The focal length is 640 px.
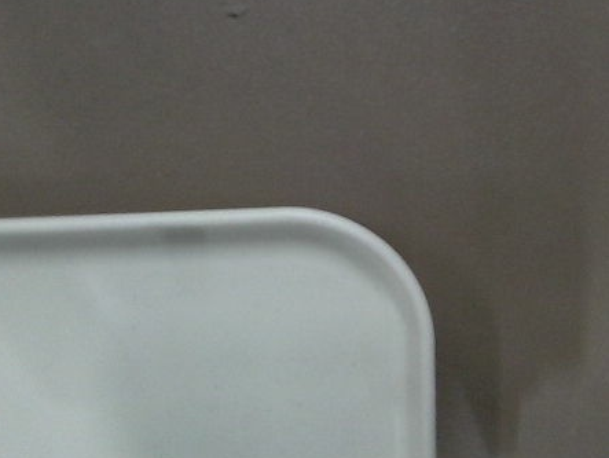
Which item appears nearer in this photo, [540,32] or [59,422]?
[540,32]

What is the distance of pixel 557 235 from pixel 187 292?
9.6 centimetres

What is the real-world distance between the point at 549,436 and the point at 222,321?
93 millimetres

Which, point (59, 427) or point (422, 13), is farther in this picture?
point (59, 427)

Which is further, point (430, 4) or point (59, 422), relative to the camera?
point (59, 422)

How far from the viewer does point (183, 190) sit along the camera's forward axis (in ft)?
0.539

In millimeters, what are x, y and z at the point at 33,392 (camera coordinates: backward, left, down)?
(-173, 70, 42)

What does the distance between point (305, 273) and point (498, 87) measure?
0.067 metres

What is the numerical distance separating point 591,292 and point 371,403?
64mm

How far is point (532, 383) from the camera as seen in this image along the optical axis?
0.556 feet

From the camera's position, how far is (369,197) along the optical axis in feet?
0.531

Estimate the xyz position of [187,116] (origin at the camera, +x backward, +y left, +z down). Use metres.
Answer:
(-0.160, 0.029, -0.028)

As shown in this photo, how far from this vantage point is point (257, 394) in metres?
0.169

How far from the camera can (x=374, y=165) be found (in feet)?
0.524

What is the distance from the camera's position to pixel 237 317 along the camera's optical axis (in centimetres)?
16.6

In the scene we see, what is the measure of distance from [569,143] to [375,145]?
49mm

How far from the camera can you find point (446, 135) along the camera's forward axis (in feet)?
0.515

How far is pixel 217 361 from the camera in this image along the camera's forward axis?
168 mm

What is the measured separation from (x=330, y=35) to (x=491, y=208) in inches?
2.35

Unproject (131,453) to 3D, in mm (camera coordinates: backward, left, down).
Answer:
(-174, 45, 59)

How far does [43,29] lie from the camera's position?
0.515 ft
